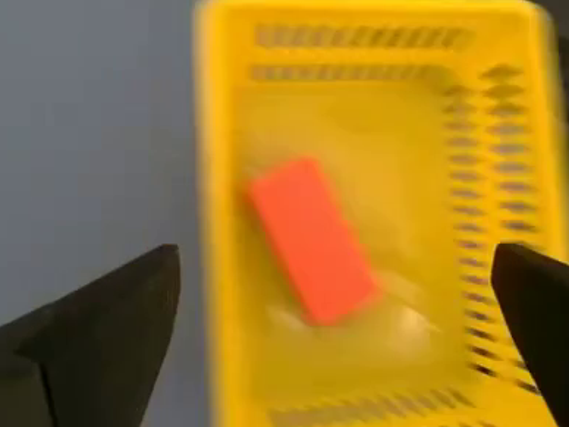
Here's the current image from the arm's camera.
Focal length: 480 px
**Question:** length the salmon-orange block please
(in mm)
**Answer:** roughly 57 mm

**Question:** How wide should I open the fingers to get around the salmon-orange block? (in mm)
**Answer:** roughly 28 mm

**Question:** how far apart the yellow tray near [511, 209] and the salmon-orange block near [311, 242]
(in mm)
**Answer:** roughly 76 mm

